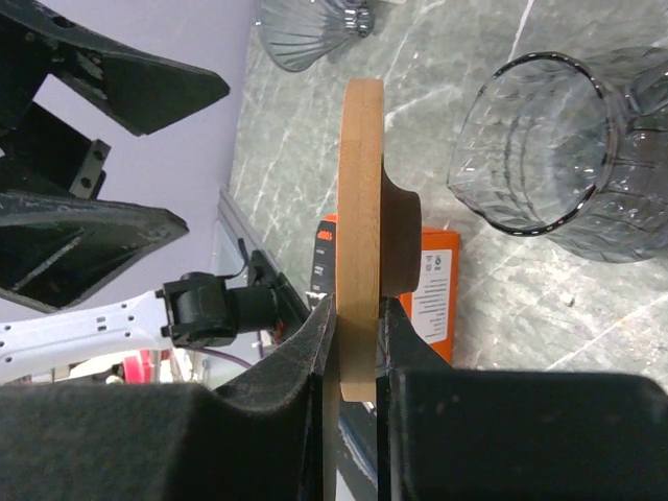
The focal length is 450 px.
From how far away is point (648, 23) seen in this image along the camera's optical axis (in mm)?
220

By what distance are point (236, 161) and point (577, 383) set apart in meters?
0.79

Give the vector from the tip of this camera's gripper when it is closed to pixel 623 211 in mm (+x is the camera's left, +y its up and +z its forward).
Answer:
(-111, 34, 29)

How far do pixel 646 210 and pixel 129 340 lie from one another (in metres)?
0.52

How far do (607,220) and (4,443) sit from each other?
20.3 cm

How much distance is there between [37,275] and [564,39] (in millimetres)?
308

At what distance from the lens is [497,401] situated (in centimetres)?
3.1

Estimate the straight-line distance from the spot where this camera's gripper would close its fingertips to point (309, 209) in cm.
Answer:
42.2

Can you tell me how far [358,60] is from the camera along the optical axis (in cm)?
45.5

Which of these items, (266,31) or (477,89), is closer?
(477,89)

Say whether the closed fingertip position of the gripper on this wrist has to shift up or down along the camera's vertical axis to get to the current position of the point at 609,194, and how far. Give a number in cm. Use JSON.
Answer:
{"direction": "up", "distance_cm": 4.0}

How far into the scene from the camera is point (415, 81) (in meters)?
0.38

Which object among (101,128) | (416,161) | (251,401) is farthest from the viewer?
(101,128)

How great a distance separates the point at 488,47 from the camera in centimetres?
31.2

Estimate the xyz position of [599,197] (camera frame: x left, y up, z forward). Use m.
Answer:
(-0.102, 0.020, 0.163)

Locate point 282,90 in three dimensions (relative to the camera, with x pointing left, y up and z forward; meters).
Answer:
(0.067, 0.214, 0.612)

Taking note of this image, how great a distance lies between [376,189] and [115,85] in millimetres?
190

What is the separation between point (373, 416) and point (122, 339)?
29.1 cm

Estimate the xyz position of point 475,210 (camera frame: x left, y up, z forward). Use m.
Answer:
(-0.067, 0.019, 0.209)

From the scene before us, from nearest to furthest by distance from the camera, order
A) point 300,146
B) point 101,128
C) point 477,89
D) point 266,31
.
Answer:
point 477,89 < point 266,31 < point 300,146 < point 101,128

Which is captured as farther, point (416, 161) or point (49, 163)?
point (416, 161)

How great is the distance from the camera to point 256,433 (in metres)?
0.05

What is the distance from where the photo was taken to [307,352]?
0.10 metres

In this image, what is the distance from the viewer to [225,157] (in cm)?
81.0

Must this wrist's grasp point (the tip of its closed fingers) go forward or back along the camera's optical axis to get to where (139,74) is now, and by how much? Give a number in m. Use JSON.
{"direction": "forward", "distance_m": 0.091}

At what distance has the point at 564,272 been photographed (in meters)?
0.27

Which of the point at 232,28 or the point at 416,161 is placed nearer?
the point at 416,161
